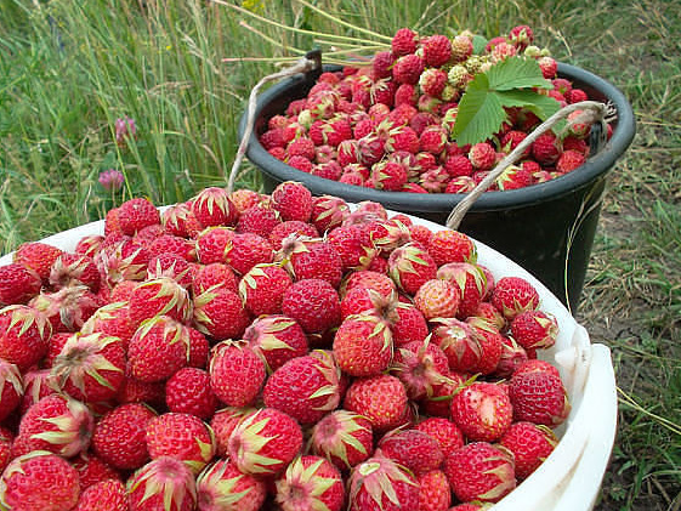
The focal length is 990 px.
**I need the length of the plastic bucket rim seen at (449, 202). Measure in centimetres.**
22.4 cm

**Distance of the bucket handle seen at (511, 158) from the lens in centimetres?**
51.6 cm

